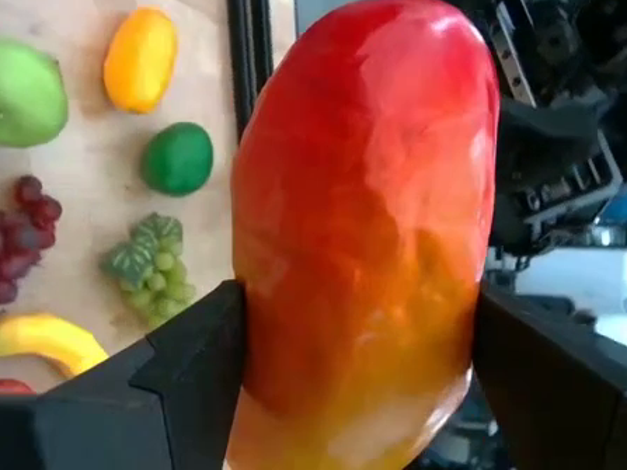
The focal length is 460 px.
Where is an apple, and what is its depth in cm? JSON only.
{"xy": [4, 90], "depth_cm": 29.0}
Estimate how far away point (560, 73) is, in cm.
26.1
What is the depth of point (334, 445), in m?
0.094
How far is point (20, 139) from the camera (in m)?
0.315
